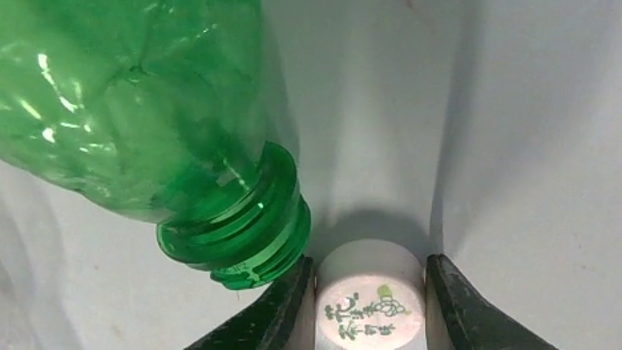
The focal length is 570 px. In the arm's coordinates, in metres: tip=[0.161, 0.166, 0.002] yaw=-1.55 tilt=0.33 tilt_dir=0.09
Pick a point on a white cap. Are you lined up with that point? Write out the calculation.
White cap: at (370, 309)
Going straight down, the gripper lands at: (371, 269)
Error right in the picture ≈ 0.000 m
Error up in the picture ≈ -0.002 m
Picture right, in the arm's axes = (cos(yaw), sin(yaw)) = (cos(-1.55), sin(-1.55)) = (0.021, -1.000)
Picture up, in the arm's axes = (-sin(yaw), cos(yaw)) = (1.000, 0.021)
Move = error right × picture right + error up × picture up = 0.000 × (0.021, -1.000) + (-0.002) × (1.000, 0.021) = (-0.002, 0.000) m
Target = tip + move = (0.161, 0.166) + (-0.002, 0.000) = (0.159, 0.166) m
Length of the move = √((-0.002)² + 0.000²) = 0.002 m
Lined up (within 0.02 m)? 0.002 < 0.02, so yes
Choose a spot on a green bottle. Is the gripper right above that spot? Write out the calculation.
Green bottle: at (71, 40)
Going straight down, the gripper lands at: (371, 269)
Error right in the picture ≈ -0.036 m
Error up in the picture ≈ 0.073 m
Picture right, in the arm's axes = (cos(yaw), sin(yaw)) = (cos(-1.55), sin(-1.55)) = (0.021, -1.000)
Picture up, in the arm's axes = (-sin(yaw), cos(yaw)) = (1.000, 0.021)
Move = error right × picture right + error up × picture up = -0.036 × (0.021, -1.000) + 0.073 × (1.000, 0.021) = (0.072, 0.038) m
Target = tip + move = (0.161, 0.166) + (0.072, 0.038) = (0.233, 0.204) m
Length of the move = √(0.072² + 0.038²) = 0.081 m
Lined up (within 0.02 m)? 0.081 ≥ 0.02, so no
